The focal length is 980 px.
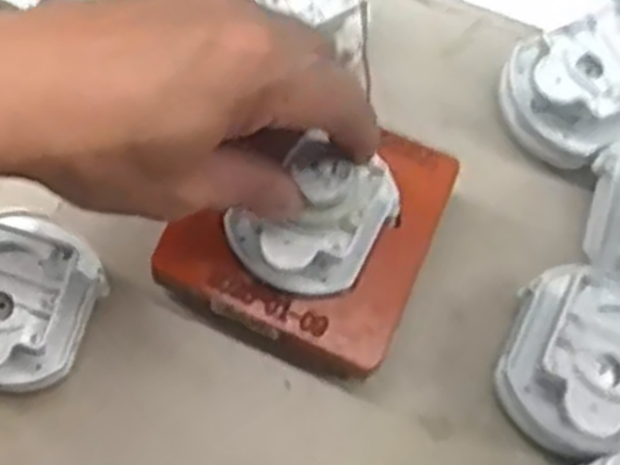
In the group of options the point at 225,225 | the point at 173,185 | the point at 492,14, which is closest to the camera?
the point at 173,185

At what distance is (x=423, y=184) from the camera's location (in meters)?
0.415

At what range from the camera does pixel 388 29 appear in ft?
1.551

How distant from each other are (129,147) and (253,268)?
0.120m

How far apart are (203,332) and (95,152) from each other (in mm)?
148

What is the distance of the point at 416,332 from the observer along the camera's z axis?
429 millimetres

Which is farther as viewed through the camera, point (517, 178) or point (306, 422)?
point (517, 178)

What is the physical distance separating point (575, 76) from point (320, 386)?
0.164m

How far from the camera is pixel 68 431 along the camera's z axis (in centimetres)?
39.3

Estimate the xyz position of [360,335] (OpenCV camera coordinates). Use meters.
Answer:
(0.019, 0.040, 0.396)

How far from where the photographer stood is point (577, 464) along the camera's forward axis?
0.397 meters

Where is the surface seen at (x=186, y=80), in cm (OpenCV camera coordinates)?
(-3.6, -4.5, 28.6)

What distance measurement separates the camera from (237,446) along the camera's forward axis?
0.396 m

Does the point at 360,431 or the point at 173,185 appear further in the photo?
the point at 360,431

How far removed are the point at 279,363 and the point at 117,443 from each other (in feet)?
0.245

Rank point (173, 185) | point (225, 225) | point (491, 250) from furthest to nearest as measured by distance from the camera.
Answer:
point (491, 250) → point (225, 225) → point (173, 185)

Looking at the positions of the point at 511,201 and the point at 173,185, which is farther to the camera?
the point at 511,201

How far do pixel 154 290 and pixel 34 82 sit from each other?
0.534 ft

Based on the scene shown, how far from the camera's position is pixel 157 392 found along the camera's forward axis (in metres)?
0.402

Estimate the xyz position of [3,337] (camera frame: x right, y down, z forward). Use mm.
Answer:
(-114, 40, 355)

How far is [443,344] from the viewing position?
0.425m

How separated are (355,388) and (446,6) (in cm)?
19.3

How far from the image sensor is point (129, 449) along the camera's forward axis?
0.393 m
